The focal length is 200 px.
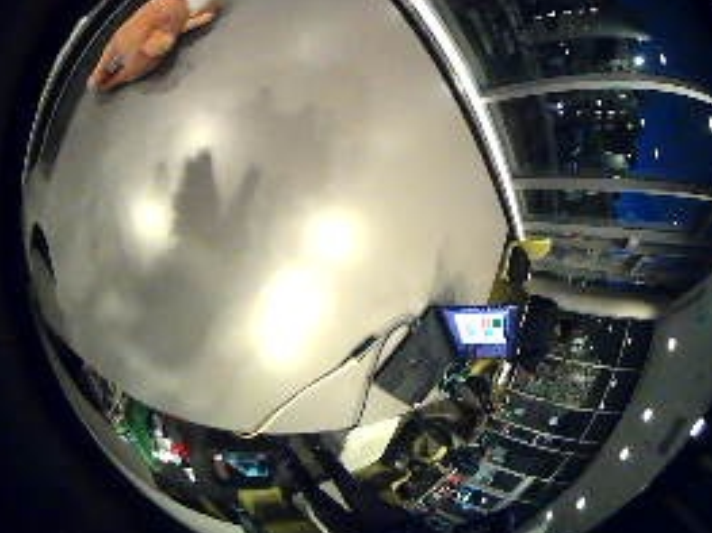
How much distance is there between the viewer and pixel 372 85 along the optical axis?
278mm

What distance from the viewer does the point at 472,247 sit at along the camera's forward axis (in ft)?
2.132

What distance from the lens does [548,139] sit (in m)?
1.209

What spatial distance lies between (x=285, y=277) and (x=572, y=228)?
3.654 meters

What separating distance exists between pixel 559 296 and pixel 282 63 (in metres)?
5.128

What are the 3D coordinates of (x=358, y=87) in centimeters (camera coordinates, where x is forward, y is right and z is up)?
(26.8, -0.6, 30.8)

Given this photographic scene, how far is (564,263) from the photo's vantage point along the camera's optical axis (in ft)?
8.806

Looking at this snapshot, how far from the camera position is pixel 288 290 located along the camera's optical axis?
30.9cm

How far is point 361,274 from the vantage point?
383 mm

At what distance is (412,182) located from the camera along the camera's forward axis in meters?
0.403

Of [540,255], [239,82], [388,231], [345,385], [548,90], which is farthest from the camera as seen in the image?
[540,255]

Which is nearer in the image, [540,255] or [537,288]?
[540,255]

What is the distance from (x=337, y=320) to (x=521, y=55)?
2115 millimetres

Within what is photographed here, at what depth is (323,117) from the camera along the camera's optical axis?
259 millimetres

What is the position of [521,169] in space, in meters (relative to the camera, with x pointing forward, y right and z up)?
(1.768, 2.021, 1.103)

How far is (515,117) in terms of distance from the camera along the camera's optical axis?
1253 millimetres

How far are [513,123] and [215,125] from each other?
2.466 meters

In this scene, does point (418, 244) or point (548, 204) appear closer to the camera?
point (418, 244)

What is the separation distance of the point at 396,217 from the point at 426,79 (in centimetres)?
36.3

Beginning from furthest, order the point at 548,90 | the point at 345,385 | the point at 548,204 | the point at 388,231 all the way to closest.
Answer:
the point at 548,204, the point at 548,90, the point at 345,385, the point at 388,231

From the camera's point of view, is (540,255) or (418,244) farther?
(540,255)

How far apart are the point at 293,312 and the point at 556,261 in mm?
4610

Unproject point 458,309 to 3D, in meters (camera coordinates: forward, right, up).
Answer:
(0.492, 0.261, -0.123)
